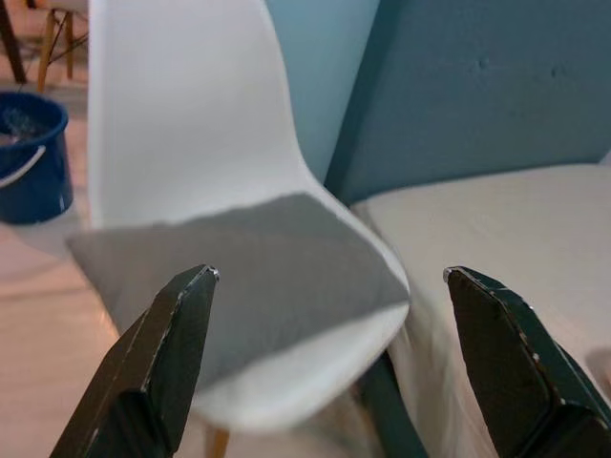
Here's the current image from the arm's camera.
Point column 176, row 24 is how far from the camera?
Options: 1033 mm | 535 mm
535 mm
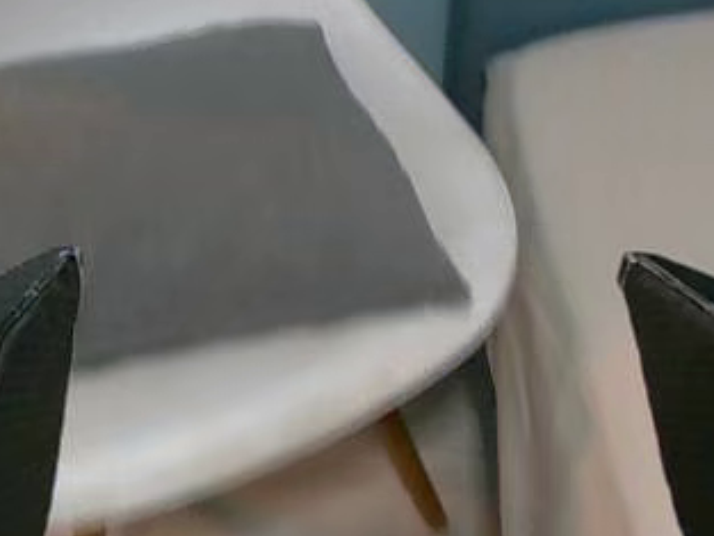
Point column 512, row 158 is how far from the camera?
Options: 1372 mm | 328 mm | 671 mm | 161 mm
671 mm
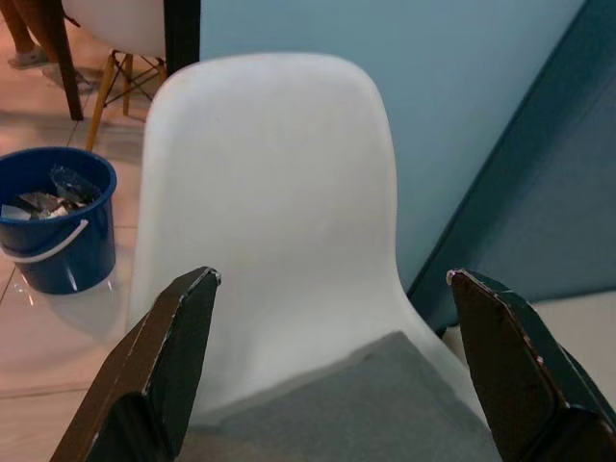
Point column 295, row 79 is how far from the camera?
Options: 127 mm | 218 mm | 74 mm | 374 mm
374 mm
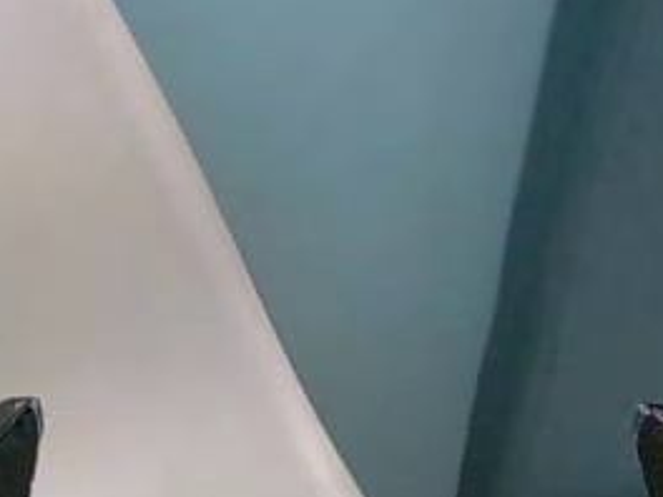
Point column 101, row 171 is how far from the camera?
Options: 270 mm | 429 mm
429 mm
